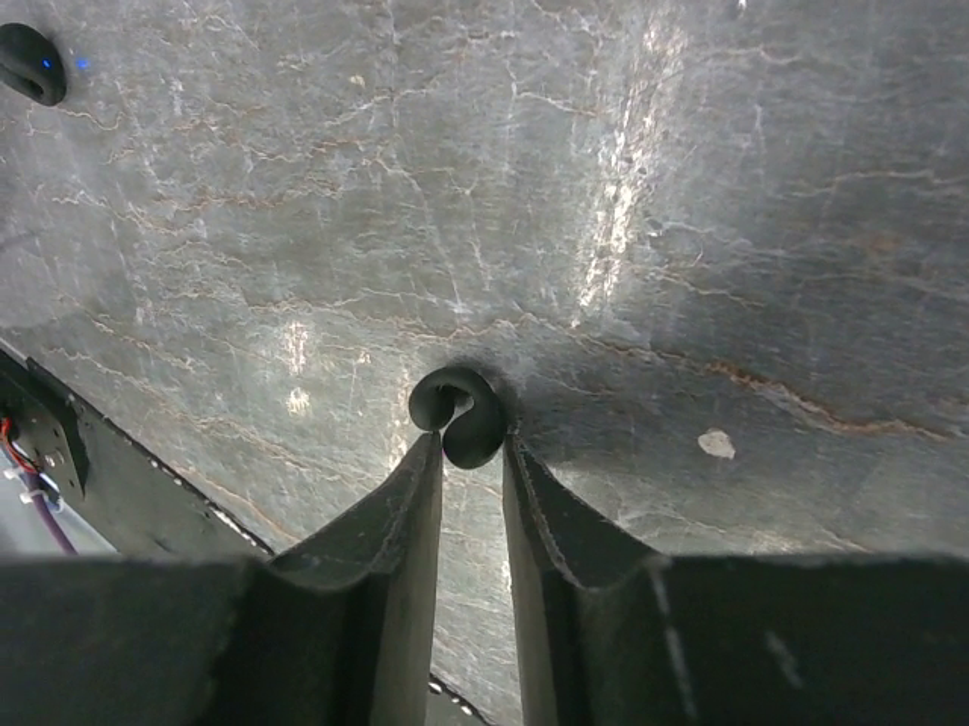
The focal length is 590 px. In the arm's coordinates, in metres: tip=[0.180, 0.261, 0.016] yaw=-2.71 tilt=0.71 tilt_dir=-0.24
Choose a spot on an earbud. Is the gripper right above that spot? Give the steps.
Earbud: pixel (458, 416)
Spot straight below the gripper: (474, 446)
Error right in the picture ~ -0.010 m
Error up in the picture ~ 0.003 m
Picture right, in the arm's axes = (cos(yaw), sin(yaw)) = (cos(-2.71), sin(-2.71)) = (-0.908, -0.418)
Picture up, in the arm's axes = (-sin(yaw), cos(yaw)) = (0.418, -0.908)
Move = error right * picture right + error up * picture up = -0.010 * (-0.908, -0.418) + 0.003 * (0.418, -0.908) = (0.010, 0.001) m
New position = tip + move = (0.180, 0.261) + (0.010, 0.001) = (0.190, 0.262) m
Length of the move = sqrt(0.010**2 + 0.001**2) = 0.010 m
Lined up (within 0.02 m)? 0.010 < 0.02, so yes
